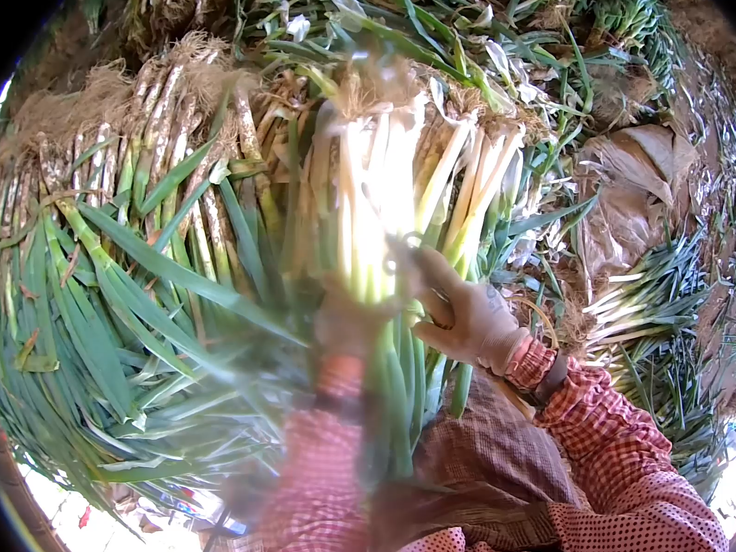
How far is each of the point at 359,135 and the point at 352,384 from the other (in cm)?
35.3

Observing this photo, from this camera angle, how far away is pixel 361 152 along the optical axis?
40.5cm

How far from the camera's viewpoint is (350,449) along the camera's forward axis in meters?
0.281

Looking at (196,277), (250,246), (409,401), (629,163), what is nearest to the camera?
(196,277)

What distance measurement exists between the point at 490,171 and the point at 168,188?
568 millimetres

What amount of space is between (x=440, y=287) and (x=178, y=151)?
481 mm

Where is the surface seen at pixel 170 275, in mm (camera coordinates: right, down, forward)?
(-295, -5, 351)

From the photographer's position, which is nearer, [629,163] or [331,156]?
[331,156]

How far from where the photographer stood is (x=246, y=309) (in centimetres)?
43.8

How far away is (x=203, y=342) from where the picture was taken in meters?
0.483

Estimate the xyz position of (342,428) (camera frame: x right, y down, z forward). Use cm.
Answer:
(-3.1, 17.0, 28.6)

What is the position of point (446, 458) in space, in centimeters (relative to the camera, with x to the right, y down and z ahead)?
(12.7, 30.6, 39.5)

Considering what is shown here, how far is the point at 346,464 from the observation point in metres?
0.271

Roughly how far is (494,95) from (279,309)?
62.6 cm

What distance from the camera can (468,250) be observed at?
46.0 centimetres

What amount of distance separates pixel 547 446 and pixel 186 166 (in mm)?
748

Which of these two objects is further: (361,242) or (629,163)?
(629,163)

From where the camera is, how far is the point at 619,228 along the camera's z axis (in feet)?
2.396

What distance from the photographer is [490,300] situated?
28.0 cm

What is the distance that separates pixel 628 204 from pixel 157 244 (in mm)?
1371

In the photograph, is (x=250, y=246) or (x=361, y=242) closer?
(x=361, y=242)

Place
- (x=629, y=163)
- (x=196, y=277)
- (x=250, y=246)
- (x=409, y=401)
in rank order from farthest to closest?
(x=629, y=163), (x=250, y=246), (x=409, y=401), (x=196, y=277)

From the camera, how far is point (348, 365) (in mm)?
330
